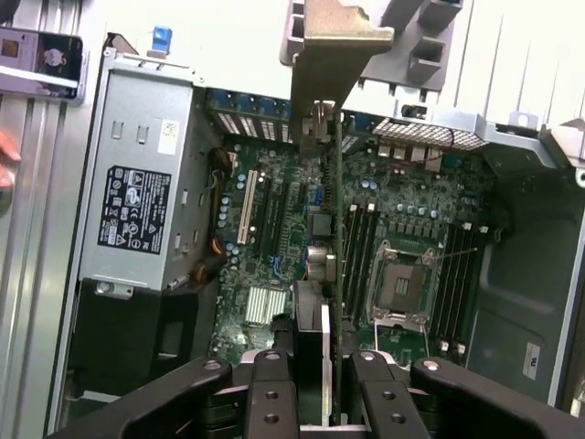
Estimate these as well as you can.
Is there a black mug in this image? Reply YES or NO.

NO

please estimate depth for the spot at (424, 231)

42.9 cm

Tell me the distance between the spot at (210, 372) and the spot at (59, 257).

43.8 cm

Estimate the distance between the camera and the motherboard at (402, 219).

43.1 cm

